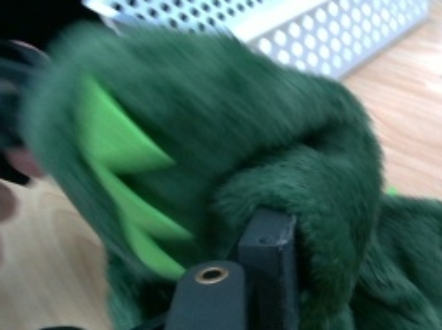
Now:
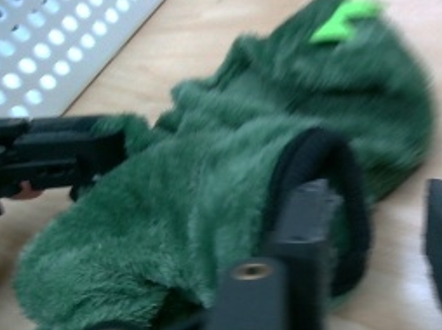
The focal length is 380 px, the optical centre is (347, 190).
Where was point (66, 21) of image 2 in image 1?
[324, 49]
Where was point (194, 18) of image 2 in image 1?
[417, 83]
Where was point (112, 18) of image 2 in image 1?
[347, 56]
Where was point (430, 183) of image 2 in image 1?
on the gripper
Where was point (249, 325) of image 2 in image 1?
on the gripper
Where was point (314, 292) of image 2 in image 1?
on the gripper
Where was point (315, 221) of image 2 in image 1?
on the gripper
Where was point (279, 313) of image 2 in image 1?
on the gripper
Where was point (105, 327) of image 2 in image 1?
on the gripper
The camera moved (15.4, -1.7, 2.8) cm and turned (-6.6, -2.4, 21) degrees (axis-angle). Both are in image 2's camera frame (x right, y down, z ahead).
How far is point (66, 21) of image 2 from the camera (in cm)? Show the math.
In image 1: (324, 49)
Lens distortion: small
Corrected for the turn = (324, 49) rotated by (6.6, 2.4, -21) degrees = (280, 14)
Disparity in x = 280 − 66 = 214 px
Pixels from centre = 280 − 347 = -67 px
Depth = (focal length × move right − pixels from centre × move ahead) / disparity = (380 × 15.4 − (-67) × 2.8) / 214 = (5852 − (-187.6)) / 214 = 6039.6 / 214 = 28.2 cm
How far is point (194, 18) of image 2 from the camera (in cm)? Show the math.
In image 1: (417, 83)
Lens distortion: small
Corrected for the turn = (417, 83) rotated by (6.6, 2.4, -21) degrees = (383, 12)
Disparity in x = 383 − 194 = 189 px
Pixels from centre = 383 − 347 = 36 px
Depth = (focal length × move right − pixels from centre × move ahead) / disparity = (380 × 15.4 − 36 × 2.8) / 189 = (5852 − 100.8) / 189 = 5751.2 / 189 = 30.4 cm
